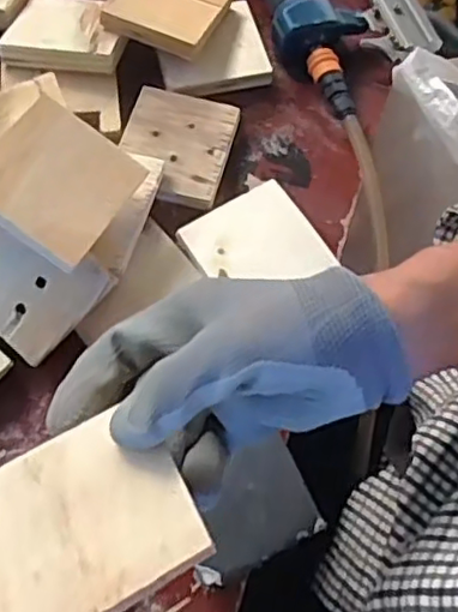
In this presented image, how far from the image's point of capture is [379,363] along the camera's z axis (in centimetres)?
32.7

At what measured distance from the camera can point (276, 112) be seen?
0.579 m

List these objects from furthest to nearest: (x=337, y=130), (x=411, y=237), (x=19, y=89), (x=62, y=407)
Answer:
(x=411, y=237), (x=337, y=130), (x=19, y=89), (x=62, y=407)

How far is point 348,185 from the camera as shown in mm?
560

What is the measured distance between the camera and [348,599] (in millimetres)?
477

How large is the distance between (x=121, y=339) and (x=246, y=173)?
24.5 centimetres

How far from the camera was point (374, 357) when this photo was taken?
12.78 inches

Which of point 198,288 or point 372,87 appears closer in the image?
point 198,288

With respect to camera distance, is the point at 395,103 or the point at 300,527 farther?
the point at 395,103

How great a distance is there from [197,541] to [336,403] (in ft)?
0.282

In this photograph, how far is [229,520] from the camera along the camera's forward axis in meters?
0.437

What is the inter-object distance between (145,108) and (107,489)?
1.079ft

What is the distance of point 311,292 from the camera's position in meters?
0.324

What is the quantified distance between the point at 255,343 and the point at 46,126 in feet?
0.799

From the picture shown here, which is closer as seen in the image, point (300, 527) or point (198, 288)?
point (198, 288)

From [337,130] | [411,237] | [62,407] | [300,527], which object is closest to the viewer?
[62,407]

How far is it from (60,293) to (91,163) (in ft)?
0.285

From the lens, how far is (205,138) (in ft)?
1.793

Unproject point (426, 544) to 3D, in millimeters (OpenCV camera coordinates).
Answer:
(95, 110, 361)

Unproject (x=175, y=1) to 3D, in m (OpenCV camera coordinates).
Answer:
(-0.045, -0.252, 0.560)

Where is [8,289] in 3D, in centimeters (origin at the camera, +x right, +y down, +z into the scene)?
(-14.2, -1.3, 47.5)

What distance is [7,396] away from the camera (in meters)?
0.484

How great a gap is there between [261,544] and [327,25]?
393 millimetres
